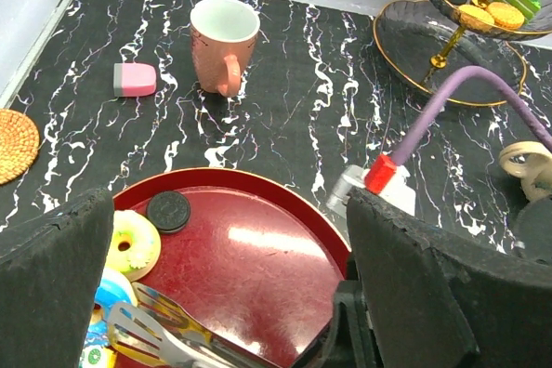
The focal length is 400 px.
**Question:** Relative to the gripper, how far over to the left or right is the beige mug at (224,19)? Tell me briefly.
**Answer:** About 1.1 centimetres left, I think.

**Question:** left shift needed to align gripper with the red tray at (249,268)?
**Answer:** no

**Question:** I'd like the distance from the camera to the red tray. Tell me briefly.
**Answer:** Estimated at 40.4 centimetres.

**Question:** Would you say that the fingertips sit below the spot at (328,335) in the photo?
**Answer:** No.

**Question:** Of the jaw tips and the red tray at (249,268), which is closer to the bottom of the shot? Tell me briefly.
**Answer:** The red tray at (249,268) is nearer the bottom of the shot than the jaw tips.

